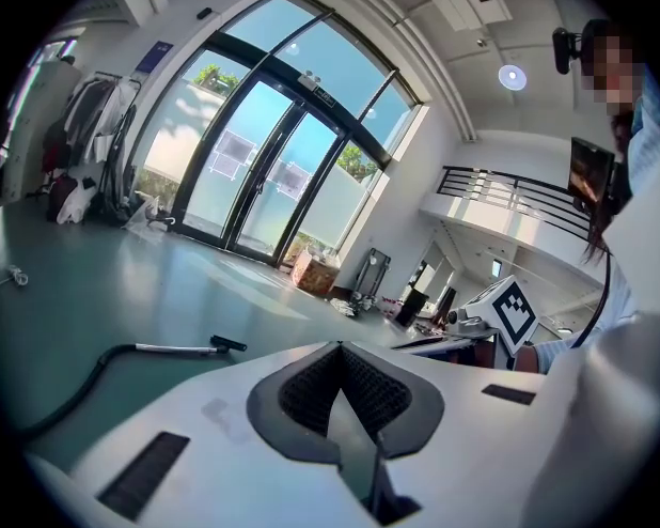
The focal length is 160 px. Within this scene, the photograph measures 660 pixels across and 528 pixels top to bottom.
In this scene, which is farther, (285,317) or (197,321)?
(285,317)

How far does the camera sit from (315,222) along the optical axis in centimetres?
264.3

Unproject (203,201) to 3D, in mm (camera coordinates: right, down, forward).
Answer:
(-1656, -808, 1750)

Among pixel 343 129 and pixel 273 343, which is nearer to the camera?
pixel 273 343

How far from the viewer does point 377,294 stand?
11.948 ft

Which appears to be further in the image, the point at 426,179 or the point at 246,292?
the point at 426,179

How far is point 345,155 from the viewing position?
2.351 meters

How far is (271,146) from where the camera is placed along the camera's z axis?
1814 millimetres

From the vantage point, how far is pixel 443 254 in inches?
195.79

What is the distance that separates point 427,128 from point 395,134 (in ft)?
2.304

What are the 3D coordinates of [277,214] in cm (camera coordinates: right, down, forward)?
(-78.4, -73.2, 228.6)

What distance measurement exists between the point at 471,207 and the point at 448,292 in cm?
525.5

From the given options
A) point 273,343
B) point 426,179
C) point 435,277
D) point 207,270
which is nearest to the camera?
point 273,343

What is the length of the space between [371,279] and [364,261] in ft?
1.378

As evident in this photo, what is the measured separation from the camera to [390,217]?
9.426ft

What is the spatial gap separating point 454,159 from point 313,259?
4.085m

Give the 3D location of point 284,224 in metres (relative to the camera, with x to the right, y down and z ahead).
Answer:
(-0.697, -0.596, 2.403)

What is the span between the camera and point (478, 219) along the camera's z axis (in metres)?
2.126

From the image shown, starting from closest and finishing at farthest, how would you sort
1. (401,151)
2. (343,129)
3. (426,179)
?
(343,129)
(401,151)
(426,179)

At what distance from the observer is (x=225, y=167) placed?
66.86 inches

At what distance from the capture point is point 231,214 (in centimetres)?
195.2

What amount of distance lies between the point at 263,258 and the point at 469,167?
4592 mm

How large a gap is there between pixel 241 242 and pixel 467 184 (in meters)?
4.363
